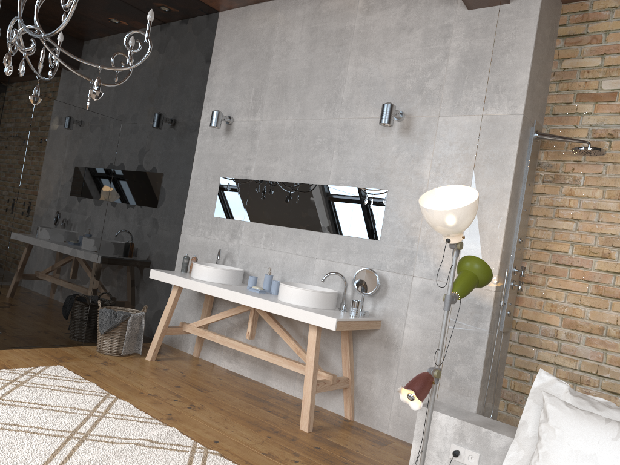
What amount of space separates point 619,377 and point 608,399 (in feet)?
0.35

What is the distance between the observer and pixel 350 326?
139 inches

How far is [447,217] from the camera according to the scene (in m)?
2.29

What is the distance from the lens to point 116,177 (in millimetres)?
4744

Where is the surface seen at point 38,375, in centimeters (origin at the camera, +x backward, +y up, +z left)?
(-368, -98, 186)

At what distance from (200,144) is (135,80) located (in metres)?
0.87

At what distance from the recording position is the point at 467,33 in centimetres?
369

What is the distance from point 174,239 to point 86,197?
3.27ft

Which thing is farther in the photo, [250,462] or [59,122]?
[59,122]

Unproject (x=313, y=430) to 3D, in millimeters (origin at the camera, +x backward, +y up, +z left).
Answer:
(-3521, -1300, -26)

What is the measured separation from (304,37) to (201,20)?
4.11 feet

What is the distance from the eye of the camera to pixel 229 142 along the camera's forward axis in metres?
5.07

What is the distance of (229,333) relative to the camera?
477 cm

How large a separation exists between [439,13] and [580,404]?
283cm

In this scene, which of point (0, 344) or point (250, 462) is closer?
point (250, 462)

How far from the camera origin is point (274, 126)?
473 centimetres

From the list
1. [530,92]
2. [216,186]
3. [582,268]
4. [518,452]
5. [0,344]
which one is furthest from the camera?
[216,186]

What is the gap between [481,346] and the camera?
274 cm

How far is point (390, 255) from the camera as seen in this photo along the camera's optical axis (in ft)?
12.6

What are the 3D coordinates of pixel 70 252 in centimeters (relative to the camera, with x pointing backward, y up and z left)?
(-450, -16, 201)

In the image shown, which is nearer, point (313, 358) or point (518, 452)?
point (518, 452)

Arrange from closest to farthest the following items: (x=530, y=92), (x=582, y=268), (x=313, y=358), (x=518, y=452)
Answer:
(x=518, y=452), (x=582, y=268), (x=530, y=92), (x=313, y=358)

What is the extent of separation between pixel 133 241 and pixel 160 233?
295 mm
